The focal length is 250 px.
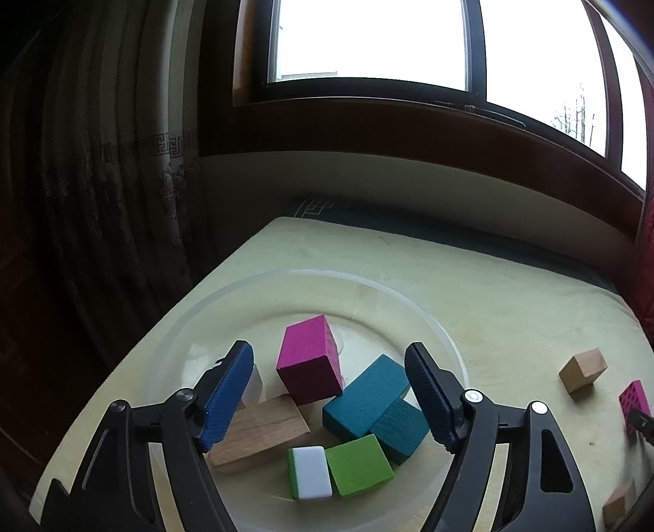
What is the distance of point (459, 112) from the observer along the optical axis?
326mm

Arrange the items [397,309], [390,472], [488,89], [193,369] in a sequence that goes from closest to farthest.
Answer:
1. [390,472]
2. [193,369]
3. [397,309]
4. [488,89]

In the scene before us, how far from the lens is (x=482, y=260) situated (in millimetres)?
335

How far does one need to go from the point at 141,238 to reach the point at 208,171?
24.5 cm

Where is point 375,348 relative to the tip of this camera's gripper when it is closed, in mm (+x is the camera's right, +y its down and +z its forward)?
(41, 25, 77)

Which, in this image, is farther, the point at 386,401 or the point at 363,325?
the point at 363,325

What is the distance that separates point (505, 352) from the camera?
195 mm

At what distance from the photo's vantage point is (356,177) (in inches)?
18.27

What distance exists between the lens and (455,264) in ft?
1.066

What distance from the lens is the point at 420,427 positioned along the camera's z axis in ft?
0.389

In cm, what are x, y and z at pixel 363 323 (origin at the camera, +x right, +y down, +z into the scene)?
(3.3, 4.2, 22.8)

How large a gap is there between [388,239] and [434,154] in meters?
0.191

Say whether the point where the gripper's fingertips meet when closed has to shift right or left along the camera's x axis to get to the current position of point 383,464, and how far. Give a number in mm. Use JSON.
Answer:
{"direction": "right", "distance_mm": 29}

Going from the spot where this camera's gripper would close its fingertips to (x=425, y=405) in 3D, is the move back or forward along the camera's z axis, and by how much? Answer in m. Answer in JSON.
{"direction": "back", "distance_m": 0.047}

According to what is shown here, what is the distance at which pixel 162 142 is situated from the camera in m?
0.385

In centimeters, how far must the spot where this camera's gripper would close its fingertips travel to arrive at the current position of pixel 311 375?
2.2

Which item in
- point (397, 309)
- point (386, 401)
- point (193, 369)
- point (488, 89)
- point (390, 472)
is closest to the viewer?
point (390, 472)

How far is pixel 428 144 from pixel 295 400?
43.9 centimetres

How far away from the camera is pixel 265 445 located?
110 mm

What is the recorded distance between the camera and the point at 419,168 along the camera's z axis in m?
0.417

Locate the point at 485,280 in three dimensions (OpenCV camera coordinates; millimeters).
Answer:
(214, 4, 293)

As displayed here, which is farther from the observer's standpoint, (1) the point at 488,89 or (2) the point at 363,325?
(1) the point at 488,89

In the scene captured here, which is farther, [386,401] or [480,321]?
[480,321]

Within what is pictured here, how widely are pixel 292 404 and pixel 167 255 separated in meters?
0.558

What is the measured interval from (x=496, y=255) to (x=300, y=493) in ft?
1.387

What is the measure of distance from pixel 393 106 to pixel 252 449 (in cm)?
49.0

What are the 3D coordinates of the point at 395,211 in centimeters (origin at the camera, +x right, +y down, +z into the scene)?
(13.3, -13.0, 46.9)
